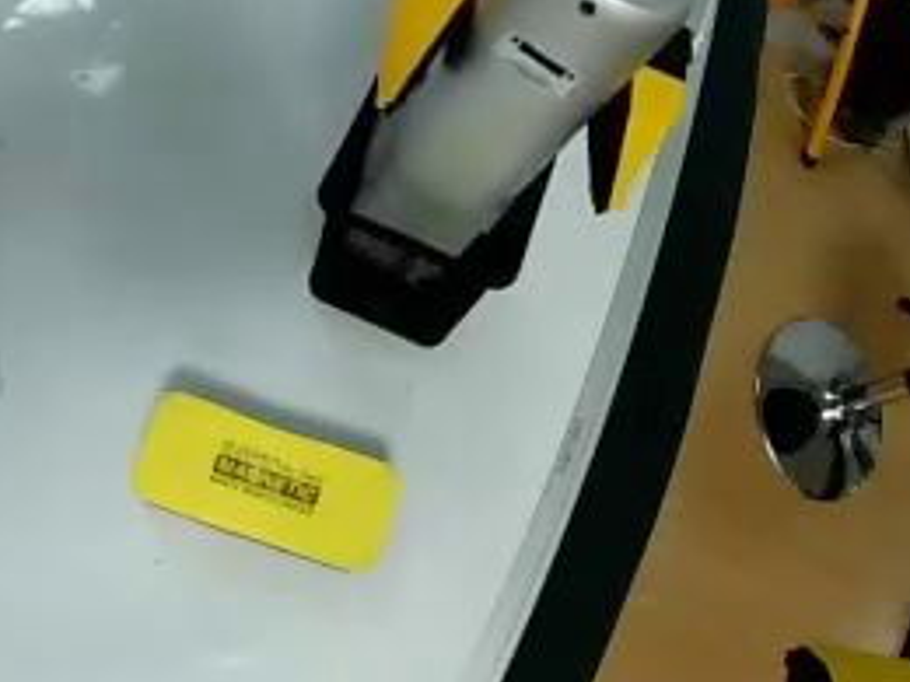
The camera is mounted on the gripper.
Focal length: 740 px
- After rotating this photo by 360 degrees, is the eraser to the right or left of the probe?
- left
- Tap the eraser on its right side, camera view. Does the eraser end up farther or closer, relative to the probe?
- farther
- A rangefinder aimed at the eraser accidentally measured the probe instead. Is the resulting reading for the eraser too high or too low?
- too low
